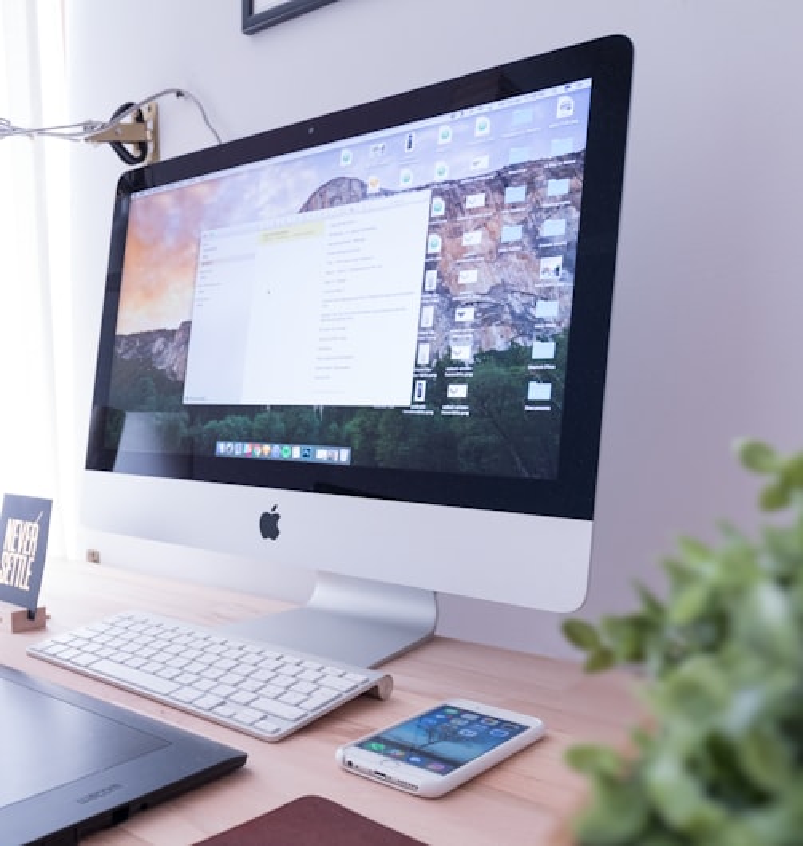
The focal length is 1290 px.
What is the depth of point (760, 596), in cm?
44.6
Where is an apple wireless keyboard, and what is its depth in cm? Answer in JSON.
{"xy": [213, 672], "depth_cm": 96.5}
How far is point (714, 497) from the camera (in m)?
1.04
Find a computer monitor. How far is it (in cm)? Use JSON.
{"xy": [375, 347], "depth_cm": 104.2}
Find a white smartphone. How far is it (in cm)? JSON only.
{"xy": [441, 746], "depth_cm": 84.5}
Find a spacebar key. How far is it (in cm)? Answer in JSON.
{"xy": [133, 677], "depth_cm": 97.2}
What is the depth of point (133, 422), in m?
1.25
